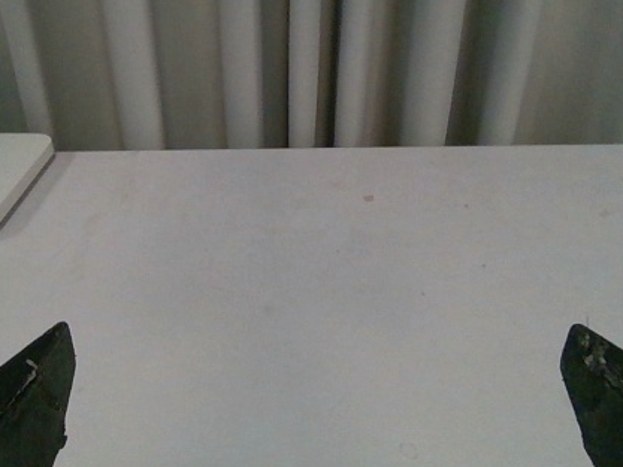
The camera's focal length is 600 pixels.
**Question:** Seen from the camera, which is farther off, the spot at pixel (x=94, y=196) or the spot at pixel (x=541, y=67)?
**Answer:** the spot at pixel (x=541, y=67)

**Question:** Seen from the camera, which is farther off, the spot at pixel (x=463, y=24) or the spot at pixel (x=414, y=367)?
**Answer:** the spot at pixel (x=463, y=24)

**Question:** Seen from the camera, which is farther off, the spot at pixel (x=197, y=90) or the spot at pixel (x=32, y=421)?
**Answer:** the spot at pixel (x=197, y=90)

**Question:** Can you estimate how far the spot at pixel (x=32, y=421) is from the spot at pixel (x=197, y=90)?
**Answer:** around 53.9 cm

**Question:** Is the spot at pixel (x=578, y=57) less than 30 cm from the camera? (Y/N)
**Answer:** N

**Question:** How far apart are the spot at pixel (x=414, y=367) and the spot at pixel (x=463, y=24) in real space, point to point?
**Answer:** around 35.0 cm

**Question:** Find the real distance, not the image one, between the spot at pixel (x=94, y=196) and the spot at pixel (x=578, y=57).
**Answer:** around 46.4 cm

